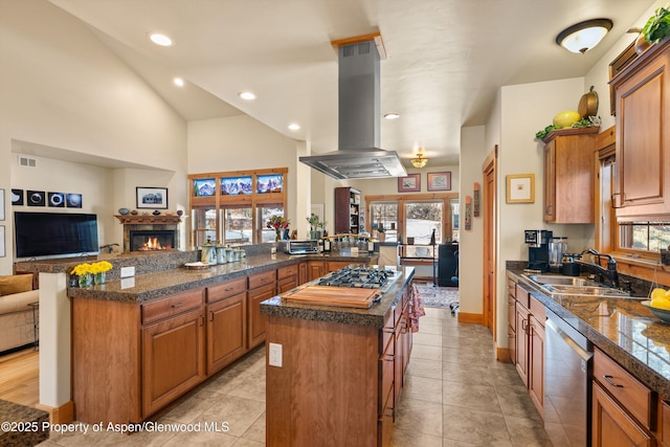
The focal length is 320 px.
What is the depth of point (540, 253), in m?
2.881
